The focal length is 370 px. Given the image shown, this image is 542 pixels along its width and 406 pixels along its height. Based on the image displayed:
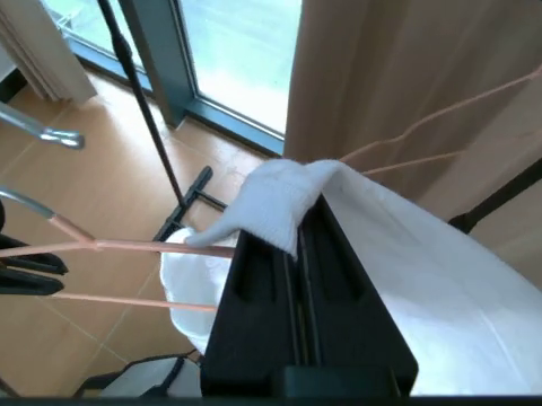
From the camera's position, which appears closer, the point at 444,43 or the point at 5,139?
the point at 444,43

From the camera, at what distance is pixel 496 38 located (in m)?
0.561

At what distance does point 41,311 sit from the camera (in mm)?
1258

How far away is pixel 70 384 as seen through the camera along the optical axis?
1.172m

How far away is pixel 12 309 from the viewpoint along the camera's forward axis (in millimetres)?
1256

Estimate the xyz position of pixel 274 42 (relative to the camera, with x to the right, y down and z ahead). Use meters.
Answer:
(0.012, -0.522, 1.170)

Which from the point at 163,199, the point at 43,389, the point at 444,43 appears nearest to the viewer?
the point at 444,43

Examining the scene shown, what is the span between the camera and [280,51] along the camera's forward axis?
3.897 ft

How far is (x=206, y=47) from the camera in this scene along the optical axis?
4.513ft

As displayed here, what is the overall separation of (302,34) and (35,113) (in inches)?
57.48

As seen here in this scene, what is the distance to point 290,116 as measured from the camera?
89.7 cm

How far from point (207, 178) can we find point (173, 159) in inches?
7.23

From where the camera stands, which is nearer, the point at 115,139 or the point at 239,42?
the point at 239,42

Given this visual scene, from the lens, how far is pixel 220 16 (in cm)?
120.5

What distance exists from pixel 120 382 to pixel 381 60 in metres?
1.016

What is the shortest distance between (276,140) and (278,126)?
57 mm

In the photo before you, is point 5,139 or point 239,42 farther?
point 5,139

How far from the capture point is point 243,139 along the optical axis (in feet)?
5.074

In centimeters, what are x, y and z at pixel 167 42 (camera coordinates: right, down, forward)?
(-38.0, -59.1, 130.9)

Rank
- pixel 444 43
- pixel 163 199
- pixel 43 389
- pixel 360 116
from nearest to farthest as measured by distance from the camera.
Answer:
pixel 444 43
pixel 360 116
pixel 43 389
pixel 163 199

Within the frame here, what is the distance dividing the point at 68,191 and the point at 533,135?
1525 millimetres

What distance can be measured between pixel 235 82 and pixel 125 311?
3.181 ft

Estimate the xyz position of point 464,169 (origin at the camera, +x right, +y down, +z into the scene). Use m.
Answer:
(0.392, -0.068, 0.747)
